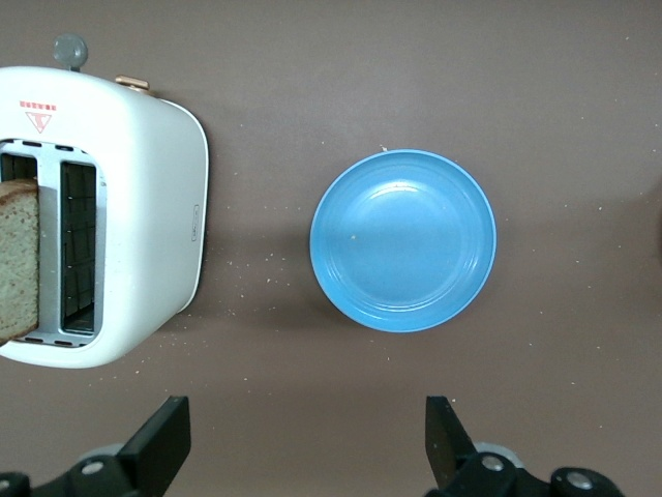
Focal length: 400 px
If the photo were flipped horizontally, which side would the toaster be on, right or left?
Options: right | left
right
Sharing only one half of the picture, left or right, which half would mostly leave out the toaster?
Options: right | left
right
